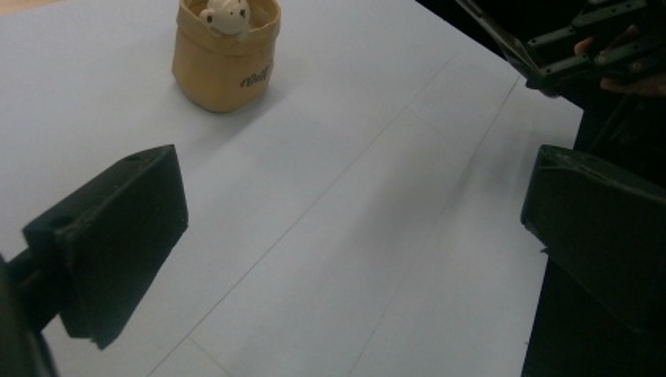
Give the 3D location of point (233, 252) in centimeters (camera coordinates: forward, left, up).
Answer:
(23.5, 6.9, -4.4)

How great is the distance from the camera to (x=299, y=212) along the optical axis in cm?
26.8

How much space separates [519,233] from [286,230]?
0.750 feet

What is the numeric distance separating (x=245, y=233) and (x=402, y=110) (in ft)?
0.741

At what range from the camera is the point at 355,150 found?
323mm

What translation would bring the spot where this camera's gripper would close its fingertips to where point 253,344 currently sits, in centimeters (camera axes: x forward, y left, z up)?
(10.0, 5.3, -10.0)

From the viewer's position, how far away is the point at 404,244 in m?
0.282

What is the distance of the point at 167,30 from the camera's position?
0.332 meters

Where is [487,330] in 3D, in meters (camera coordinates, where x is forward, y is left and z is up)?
(0.262, -0.120, -0.110)

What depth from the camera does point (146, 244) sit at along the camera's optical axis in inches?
2.78

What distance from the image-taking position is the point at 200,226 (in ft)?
0.777

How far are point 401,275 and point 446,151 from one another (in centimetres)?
16.0

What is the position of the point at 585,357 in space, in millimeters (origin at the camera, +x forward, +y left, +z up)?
(272, -202, -136)

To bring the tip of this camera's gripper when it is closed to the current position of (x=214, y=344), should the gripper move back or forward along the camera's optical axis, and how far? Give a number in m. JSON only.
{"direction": "forward", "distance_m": 0.093}

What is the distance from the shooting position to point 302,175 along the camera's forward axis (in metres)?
0.289

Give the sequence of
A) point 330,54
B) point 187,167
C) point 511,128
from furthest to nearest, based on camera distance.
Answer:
point 511,128 > point 330,54 > point 187,167

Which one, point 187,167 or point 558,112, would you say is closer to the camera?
point 187,167

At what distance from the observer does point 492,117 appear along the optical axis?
0.426m

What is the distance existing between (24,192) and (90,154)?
4.4 cm

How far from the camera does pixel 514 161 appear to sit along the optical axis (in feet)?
1.284

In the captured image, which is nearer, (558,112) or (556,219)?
(556,219)

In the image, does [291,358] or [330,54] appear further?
[330,54]

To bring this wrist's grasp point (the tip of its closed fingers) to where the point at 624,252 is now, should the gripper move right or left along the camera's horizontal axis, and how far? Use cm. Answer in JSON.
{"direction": "right", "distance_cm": 4.9}

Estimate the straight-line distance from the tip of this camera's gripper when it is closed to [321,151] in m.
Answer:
0.204

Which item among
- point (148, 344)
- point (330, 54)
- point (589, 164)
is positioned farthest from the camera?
point (330, 54)

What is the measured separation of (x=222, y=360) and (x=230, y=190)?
11.7cm

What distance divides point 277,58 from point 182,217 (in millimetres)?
310
